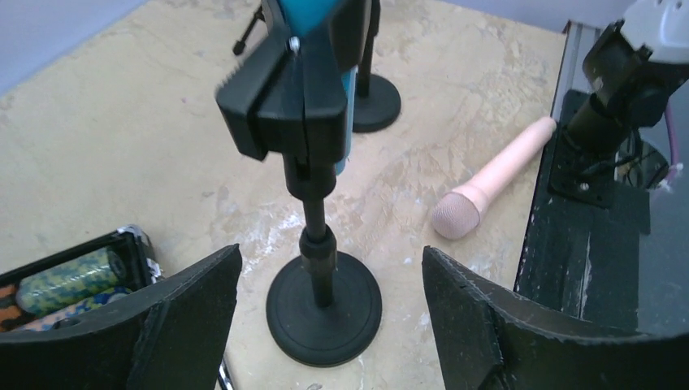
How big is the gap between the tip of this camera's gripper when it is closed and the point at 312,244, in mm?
66

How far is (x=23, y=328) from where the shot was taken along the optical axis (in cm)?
27.8

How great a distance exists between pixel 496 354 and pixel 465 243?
1.042 feet

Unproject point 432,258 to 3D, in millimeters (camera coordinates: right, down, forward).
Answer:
(31, 23, 131)

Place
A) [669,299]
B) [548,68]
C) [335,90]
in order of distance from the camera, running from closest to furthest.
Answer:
[335,90] → [669,299] → [548,68]

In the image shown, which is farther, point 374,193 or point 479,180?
point 374,193

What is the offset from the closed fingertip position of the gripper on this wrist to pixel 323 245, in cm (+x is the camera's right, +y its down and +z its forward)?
(-0.8, 0.5, 6.6)

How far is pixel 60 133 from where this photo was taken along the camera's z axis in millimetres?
445

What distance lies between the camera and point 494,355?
0.08m

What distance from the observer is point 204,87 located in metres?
0.50

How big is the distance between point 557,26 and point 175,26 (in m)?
0.68

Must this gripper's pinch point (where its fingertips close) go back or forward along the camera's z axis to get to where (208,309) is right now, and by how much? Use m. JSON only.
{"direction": "back", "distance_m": 0.036}

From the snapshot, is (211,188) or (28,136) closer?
(211,188)

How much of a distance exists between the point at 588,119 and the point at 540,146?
0.06m

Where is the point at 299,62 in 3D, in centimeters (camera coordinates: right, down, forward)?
(-1.7, -4.5, 11.5)

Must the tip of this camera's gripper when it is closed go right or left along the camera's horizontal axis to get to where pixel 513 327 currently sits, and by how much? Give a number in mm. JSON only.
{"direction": "right", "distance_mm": 41}

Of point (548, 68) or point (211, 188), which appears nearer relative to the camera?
point (211, 188)

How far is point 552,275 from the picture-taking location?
358 millimetres

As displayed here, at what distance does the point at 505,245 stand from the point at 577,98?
0.28 metres

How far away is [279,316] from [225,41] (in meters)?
0.46

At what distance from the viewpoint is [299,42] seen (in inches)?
4.72

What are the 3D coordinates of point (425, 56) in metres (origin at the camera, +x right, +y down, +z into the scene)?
(0.121, -0.227, 0.558)

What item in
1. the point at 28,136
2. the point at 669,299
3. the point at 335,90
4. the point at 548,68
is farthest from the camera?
the point at 548,68

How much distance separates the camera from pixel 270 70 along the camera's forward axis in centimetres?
10.9

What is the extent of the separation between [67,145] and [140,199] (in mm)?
140

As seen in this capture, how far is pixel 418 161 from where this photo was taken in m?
0.44

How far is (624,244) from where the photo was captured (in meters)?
0.38
